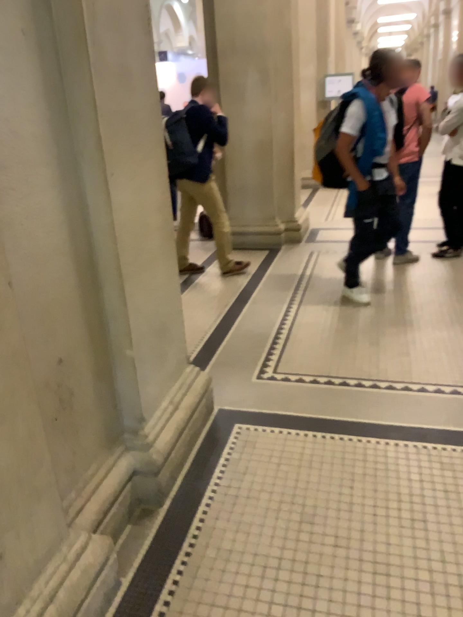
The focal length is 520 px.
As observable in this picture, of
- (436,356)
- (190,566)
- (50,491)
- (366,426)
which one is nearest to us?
(50,491)

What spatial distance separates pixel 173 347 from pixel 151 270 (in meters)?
0.42

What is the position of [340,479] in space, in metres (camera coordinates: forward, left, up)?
(2.13, -0.44, -0.71)

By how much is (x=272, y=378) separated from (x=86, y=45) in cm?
194

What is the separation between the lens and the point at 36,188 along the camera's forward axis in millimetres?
1489

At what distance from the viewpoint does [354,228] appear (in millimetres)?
3850

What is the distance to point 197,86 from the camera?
14.6 ft

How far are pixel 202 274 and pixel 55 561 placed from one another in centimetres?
349

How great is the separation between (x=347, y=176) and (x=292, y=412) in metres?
1.84

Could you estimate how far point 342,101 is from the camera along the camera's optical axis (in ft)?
11.6

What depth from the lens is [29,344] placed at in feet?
4.69

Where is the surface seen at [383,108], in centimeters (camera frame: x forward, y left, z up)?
(363, -106, 139)

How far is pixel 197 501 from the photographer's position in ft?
6.76

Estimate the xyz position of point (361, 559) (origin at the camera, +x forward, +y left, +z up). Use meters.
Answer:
(1.76, -0.44, -0.86)

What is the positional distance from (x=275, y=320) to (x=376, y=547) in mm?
2066

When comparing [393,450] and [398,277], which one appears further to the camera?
[398,277]

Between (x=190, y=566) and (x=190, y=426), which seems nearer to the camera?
(x=190, y=566)

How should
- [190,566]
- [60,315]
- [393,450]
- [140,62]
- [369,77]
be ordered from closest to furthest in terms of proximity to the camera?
1. [60,315]
2. [190,566]
3. [140,62]
4. [393,450]
5. [369,77]

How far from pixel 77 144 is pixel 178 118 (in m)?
2.78

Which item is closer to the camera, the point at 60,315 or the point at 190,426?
the point at 60,315

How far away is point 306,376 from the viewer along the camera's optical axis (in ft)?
9.68

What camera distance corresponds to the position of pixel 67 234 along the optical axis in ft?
5.45

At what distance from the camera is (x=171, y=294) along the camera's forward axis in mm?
2295
